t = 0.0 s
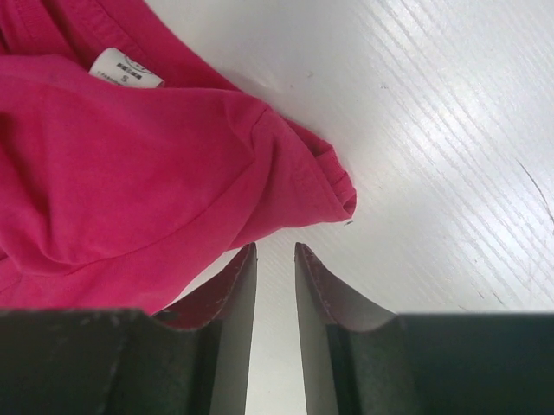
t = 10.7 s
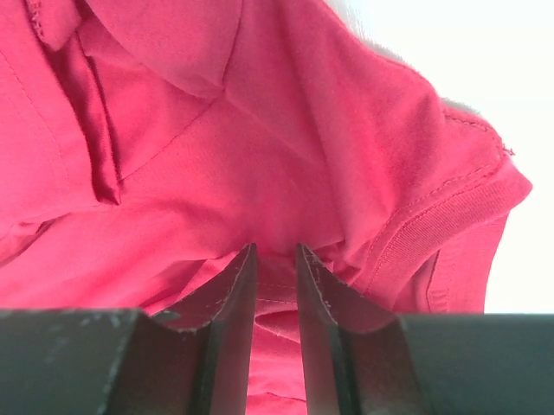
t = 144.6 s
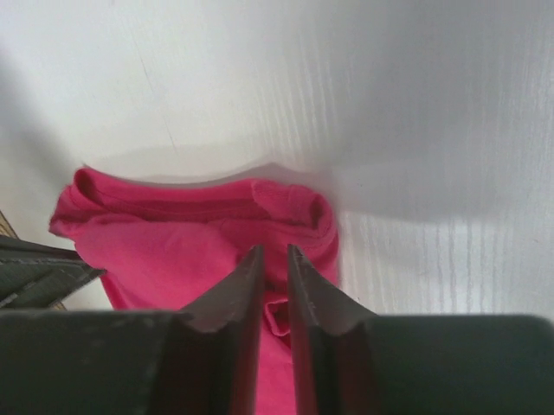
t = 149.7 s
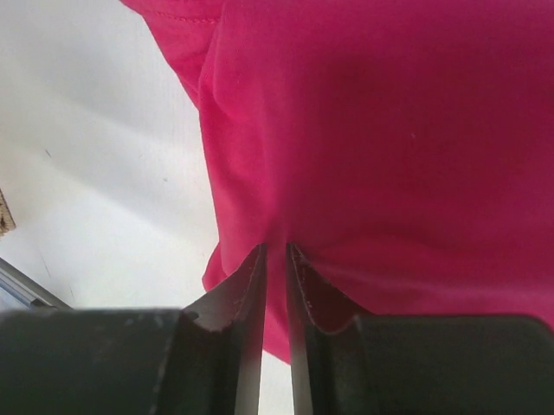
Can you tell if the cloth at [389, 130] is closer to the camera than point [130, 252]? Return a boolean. True
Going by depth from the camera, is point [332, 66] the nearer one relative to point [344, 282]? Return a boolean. True
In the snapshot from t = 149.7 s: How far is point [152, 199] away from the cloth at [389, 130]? Just about 7.2 in.
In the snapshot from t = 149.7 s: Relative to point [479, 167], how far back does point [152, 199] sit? Roughly 5.4 in farther from the camera.
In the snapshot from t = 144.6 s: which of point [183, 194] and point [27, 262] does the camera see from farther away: Point [27, 262] is further.
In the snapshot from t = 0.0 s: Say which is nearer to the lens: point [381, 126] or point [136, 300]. Should be point [381, 126].
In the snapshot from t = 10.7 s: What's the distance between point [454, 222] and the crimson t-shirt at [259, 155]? The distance is about 3.2 in.
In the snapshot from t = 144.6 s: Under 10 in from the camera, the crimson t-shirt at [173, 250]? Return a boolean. True
